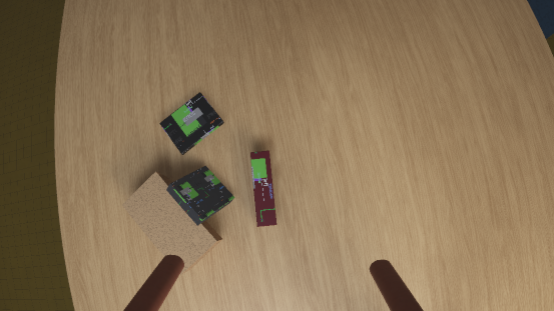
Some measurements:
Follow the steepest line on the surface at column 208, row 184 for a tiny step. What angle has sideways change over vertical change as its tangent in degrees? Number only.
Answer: 40
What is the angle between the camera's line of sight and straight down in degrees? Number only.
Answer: 12
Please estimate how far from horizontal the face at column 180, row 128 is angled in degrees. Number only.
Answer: 0
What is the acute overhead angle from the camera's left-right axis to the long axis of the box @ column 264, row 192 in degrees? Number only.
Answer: 84
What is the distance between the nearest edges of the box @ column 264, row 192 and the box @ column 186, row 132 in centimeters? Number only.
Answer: 7
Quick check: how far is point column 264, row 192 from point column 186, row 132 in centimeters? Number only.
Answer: 15
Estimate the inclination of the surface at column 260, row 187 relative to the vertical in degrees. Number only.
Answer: 90
